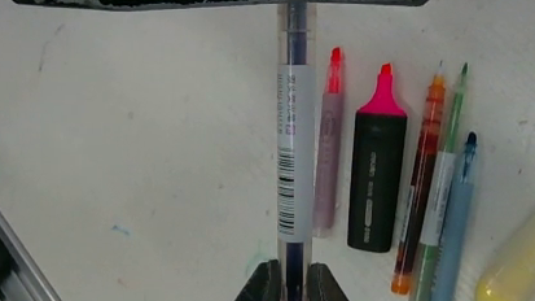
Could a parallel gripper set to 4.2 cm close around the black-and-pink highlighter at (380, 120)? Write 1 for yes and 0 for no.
1
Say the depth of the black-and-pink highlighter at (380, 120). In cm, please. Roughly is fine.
26 cm
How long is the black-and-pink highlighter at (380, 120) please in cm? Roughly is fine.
10 cm
